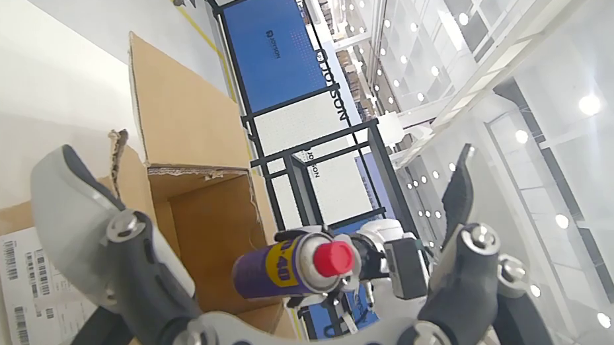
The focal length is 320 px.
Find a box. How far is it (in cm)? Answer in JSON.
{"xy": [224, 224], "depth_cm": 54.4}
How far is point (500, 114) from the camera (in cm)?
537.4
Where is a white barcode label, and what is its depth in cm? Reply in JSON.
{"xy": [39, 324], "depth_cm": 23.3}
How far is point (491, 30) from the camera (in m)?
4.611
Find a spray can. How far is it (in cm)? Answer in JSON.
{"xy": [309, 263], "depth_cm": 32.1}
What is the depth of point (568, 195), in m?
4.735
